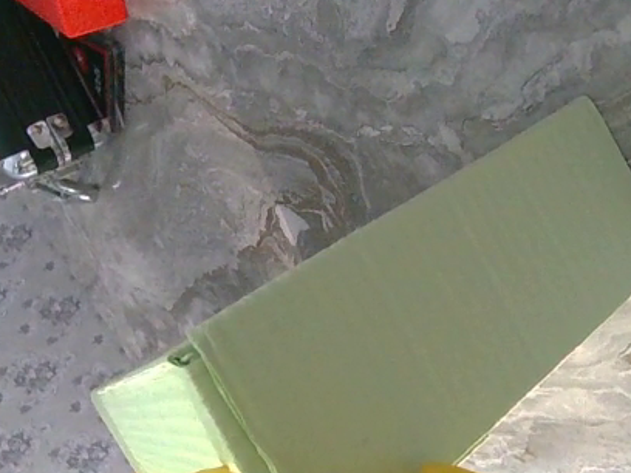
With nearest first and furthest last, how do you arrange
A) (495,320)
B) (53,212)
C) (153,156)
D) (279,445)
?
(279,445) < (495,320) < (153,156) < (53,212)

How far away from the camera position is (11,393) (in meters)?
0.71

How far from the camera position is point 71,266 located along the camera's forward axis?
0.72 meters

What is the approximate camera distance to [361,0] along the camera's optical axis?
167 mm

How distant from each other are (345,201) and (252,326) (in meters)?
0.14

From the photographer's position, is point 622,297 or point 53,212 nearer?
point 622,297

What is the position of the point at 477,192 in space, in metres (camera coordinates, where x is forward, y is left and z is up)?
(0.108, -0.029, 0.008)

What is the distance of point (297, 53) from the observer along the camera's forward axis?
19.9 centimetres

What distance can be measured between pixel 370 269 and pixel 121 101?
27.7 centimetres

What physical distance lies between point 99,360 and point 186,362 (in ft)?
2.38

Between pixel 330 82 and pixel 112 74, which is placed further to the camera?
pixel 112 74

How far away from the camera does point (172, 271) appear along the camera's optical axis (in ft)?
1.37

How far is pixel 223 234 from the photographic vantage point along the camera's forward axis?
12.54 inches

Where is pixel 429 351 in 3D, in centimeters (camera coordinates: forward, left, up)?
(9.5, -1.8, -1.8)

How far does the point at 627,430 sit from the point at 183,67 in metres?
0.22

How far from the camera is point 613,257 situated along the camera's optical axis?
120mm

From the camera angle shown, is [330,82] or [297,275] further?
[330,82]

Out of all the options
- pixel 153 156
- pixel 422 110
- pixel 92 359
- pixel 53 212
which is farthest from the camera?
pixel 92 359

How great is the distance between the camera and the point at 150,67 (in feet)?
0.95

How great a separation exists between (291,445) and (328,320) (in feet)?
0.06

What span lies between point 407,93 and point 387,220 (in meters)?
0.08

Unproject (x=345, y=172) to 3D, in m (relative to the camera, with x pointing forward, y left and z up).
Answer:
(0.210, -0.010, 0.022)

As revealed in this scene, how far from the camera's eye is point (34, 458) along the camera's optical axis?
2.245 ft
